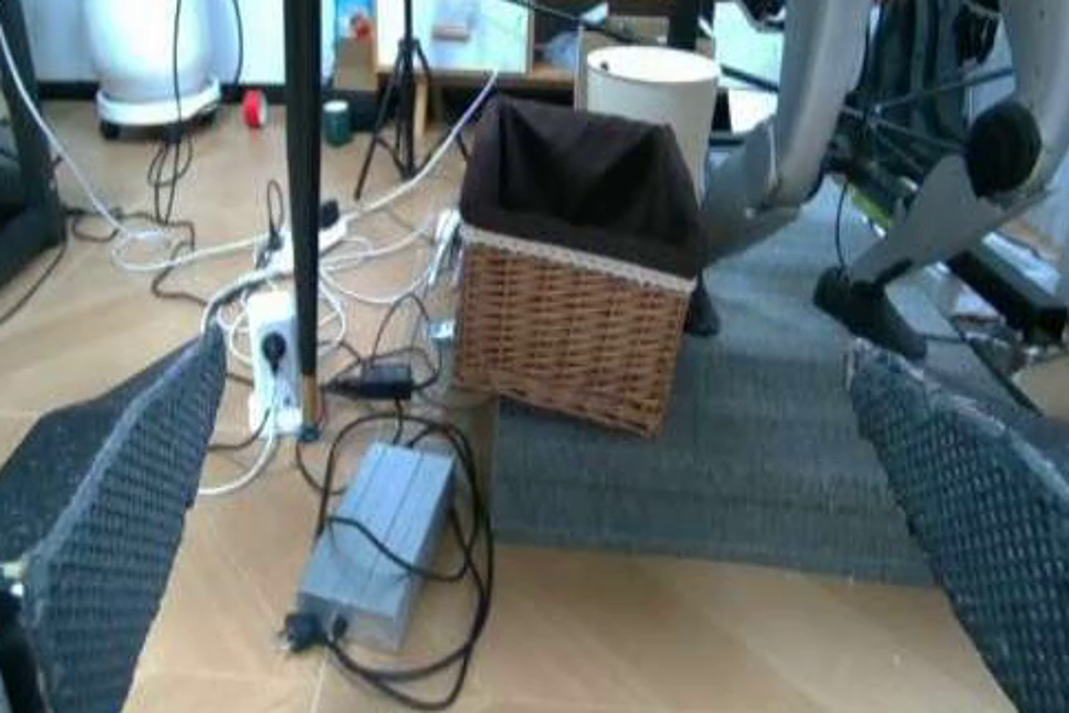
the wicker basket at column 568, row 332 camera depth:
95 centimetres
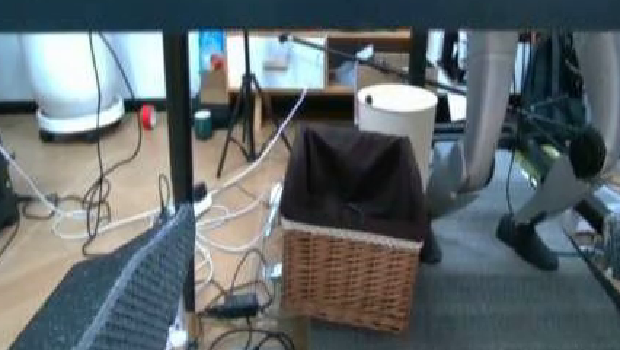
the wicker basket camera depth:
104 centimetres
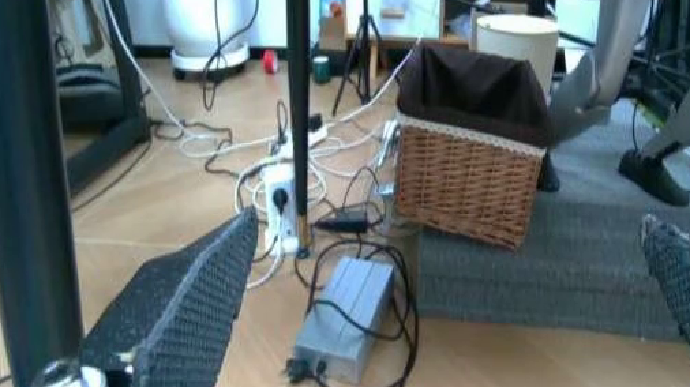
the wicker basket at column 467, row 183 camera depth:
93 centimetres
